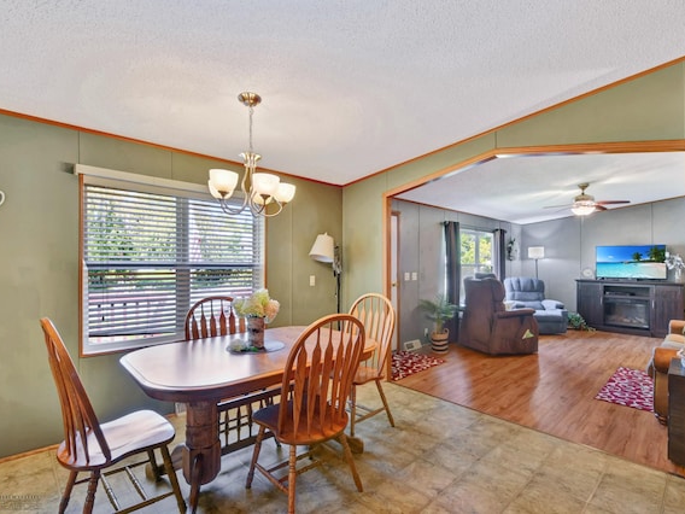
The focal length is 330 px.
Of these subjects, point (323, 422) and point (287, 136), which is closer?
point (323, 422)

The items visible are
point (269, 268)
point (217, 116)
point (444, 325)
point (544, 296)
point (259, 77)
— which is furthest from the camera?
point (544, 296)

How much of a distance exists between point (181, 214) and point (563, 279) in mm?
7494

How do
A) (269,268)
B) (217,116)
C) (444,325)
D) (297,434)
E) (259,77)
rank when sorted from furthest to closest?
1. (444,325)
2. (269,268)
3. (217,116)
4. (259,77)
5. (297,434)

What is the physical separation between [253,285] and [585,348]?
5097 millimetres

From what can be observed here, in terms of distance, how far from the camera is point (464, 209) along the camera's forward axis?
599cm

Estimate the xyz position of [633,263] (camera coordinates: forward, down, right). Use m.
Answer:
(5.91, 0.12, 5.45)

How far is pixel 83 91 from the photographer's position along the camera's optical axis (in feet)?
7.05

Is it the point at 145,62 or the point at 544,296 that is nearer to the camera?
the point at 145,62

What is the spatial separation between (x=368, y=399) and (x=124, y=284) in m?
2.39

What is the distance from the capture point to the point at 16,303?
2422 mm

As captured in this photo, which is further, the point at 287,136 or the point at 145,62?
the point at 287,136

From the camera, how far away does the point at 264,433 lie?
2.03m

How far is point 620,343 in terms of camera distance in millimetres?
5280

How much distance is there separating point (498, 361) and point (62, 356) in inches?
179

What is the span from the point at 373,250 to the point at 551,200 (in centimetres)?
369

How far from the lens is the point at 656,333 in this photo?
557 cm

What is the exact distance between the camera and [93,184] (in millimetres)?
2698

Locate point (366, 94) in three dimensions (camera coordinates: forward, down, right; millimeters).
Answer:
(2169, -1073, 160)

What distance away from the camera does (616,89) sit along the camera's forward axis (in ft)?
6.82

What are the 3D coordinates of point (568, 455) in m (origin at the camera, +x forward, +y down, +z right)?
(2.17, 1.35, 1.54)

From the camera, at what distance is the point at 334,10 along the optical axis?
1.47 metres

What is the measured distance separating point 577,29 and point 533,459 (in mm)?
2529
